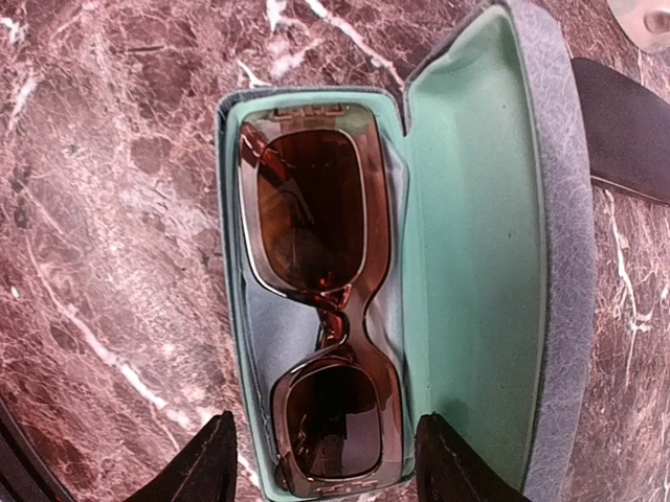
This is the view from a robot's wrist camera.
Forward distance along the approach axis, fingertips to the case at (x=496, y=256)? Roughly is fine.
about 1 cm

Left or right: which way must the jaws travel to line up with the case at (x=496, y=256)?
right

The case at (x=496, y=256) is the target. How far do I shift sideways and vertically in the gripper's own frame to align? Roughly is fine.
right 4 cm; up 5 cm

